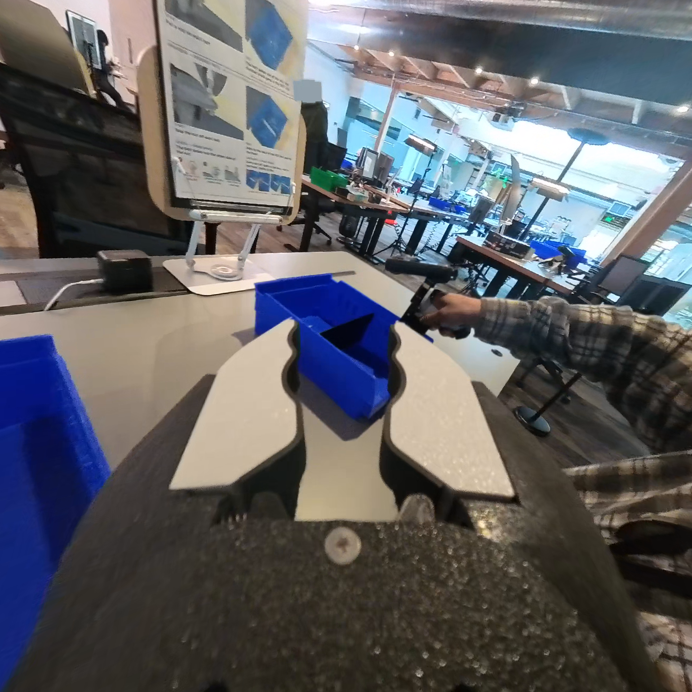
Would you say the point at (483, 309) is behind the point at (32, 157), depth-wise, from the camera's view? Nope
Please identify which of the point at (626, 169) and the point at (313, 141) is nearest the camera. The nearer one is the point at (313, 141).
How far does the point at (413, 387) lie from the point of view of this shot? Maybe 8.9 cm.
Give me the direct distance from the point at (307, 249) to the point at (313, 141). approx 133.6 cm
